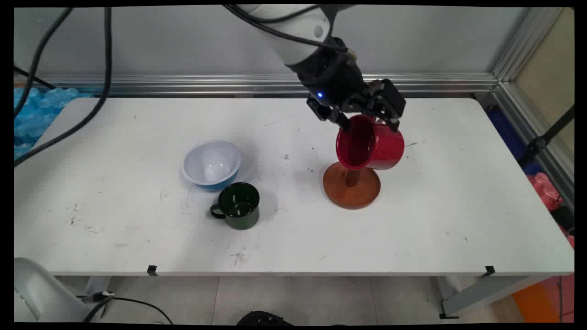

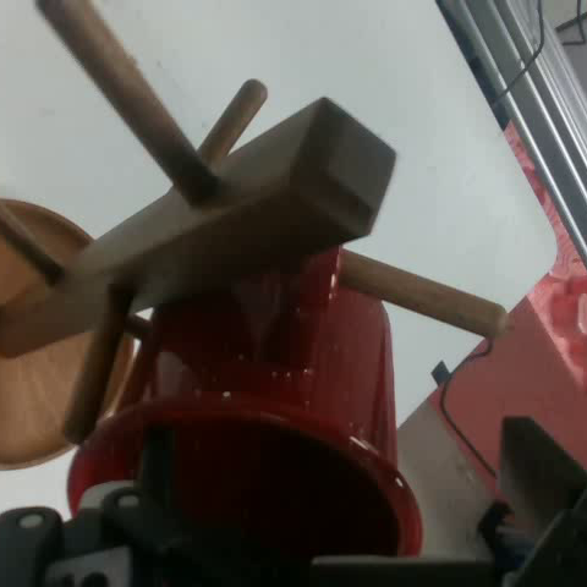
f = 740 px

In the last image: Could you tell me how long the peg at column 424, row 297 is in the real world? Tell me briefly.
around 4.3 cm
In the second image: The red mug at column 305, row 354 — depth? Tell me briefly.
Approximately 20.4 cm.
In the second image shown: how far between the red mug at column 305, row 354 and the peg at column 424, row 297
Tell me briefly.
I'd say 3.6 cm.
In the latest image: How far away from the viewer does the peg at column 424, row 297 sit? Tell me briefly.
It's roughly 19.0 cm from the lens.
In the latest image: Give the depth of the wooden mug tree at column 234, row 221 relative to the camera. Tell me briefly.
Maybe 16.7 cm.
